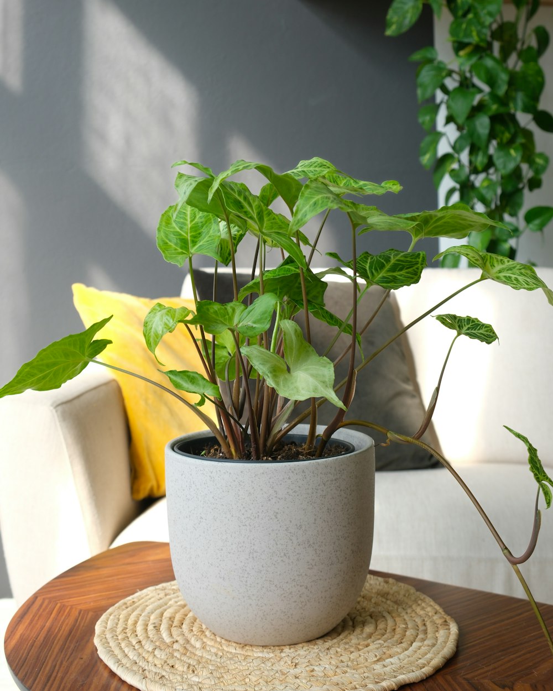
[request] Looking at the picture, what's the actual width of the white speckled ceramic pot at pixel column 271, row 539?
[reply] roughly 0.173 meters
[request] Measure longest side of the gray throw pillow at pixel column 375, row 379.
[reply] roughly 0.520 meters
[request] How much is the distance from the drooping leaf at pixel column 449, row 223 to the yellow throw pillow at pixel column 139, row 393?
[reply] roughly 0.890 meters
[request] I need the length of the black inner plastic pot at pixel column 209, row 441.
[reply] roughly 0.171 meters
